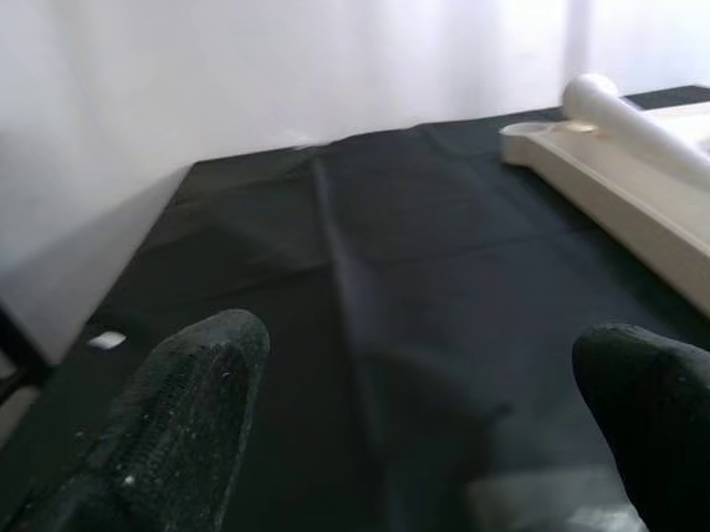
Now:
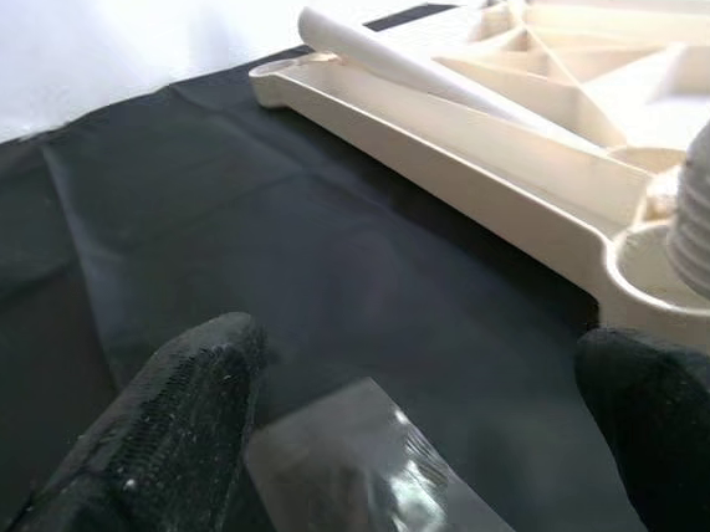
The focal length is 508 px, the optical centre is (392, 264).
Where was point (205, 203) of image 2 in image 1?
[446, 242]
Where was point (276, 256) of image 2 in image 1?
[510, 312]
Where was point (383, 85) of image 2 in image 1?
[641, 168]
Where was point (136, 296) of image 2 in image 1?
[379, 312]
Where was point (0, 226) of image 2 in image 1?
[275, 219]
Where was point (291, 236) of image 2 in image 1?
[527, 297]
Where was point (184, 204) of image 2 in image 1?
[427, 239]
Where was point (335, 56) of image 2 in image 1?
[594, 129]
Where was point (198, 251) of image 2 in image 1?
[436, 286]
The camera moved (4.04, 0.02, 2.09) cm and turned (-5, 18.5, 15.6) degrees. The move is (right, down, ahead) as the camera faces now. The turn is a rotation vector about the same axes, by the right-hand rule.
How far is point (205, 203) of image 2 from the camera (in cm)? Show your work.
Match in image 1: (446, 242)
Lens distortion: small
Corrected for the turn = (446, 242) rotated by (5, -18.5, -15.6) degrees = (267, 205)
Disparity in x = 267 - 205 = 62 px
Pixels from centre = 267 - 392 = -125 px
Depth = (focal length * move right - pixels from centre * move ahead) / disparity = (508 * 4.04 - (-125) * 2.09) / 62 = (2052.32 - (-261.25)) / 62 = 2313.57 / 62 = 37.3 cm
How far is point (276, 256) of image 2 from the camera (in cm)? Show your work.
Match in image 1: (510, 312)
Lens distortion: small
Corrected for the turn = (510, 312) rotated by (5, -18.5, -15.6) degrees = (348, 257)
Disparity in x = 348 - 276 = 72 px
Pixels from centre = 348 - 392 = -44 px
Depth = (focal length * move right - pixels from centre * move ahead) / disparity = (508 * 4.04 - (-44) * 2.09) / 72 = (2052.32 - (-91.96)) / 72 = 2144.28 / 72 = 29.8 cm
